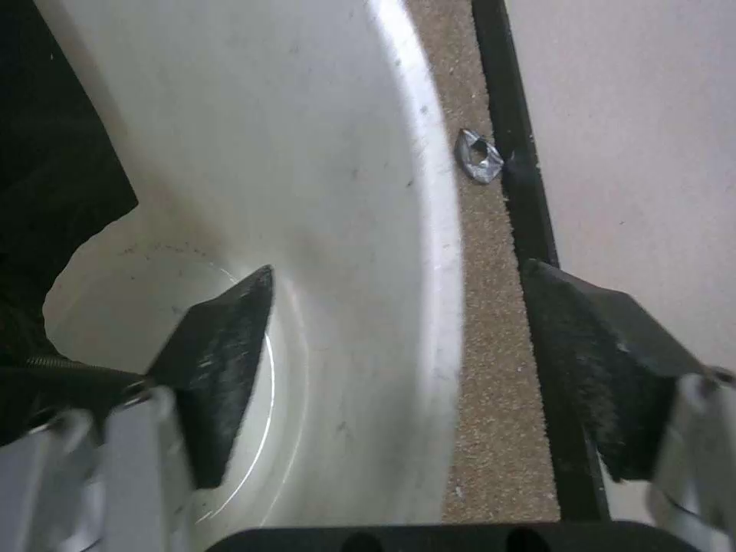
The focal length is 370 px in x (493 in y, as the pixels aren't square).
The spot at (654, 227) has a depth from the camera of 12.2 inches.
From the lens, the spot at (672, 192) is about 11.6 inches away.
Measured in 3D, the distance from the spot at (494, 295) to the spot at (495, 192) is 4.0 inches.
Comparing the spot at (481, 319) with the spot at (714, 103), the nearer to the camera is the spot at (714, 103).
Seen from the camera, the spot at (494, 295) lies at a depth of 16.8 inches.
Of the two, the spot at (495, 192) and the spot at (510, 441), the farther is the spot at (495, 192).
